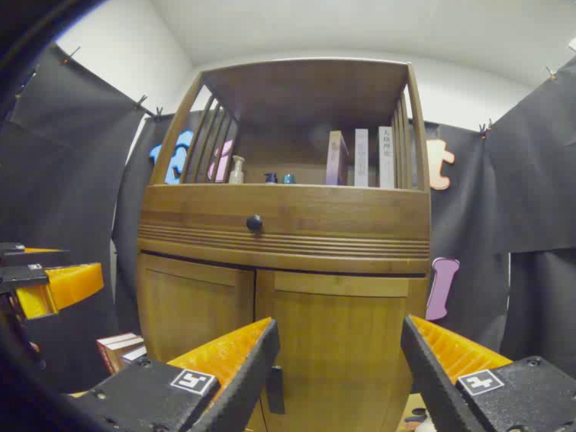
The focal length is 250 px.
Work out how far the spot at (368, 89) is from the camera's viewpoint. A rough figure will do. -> Depth: 61 centimeters.
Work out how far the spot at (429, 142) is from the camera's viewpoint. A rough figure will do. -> Depth: 98 centimeters.
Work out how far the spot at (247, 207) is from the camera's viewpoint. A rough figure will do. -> Depth: 40 centimeters.
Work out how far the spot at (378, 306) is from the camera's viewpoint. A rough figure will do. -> Depth: 32 centimeters.
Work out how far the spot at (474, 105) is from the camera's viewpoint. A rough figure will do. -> Depth: 128 centimeters.
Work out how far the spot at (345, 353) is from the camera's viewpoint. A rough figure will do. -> Depth: 32 centimeters.
